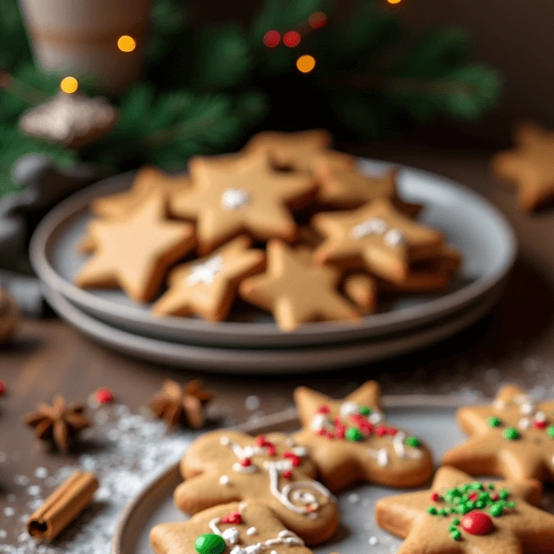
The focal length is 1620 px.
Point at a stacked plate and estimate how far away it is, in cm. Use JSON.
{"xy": [255, 325], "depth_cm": 80.8}
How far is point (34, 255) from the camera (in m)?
0.862
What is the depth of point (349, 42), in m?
1.058
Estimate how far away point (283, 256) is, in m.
0.821
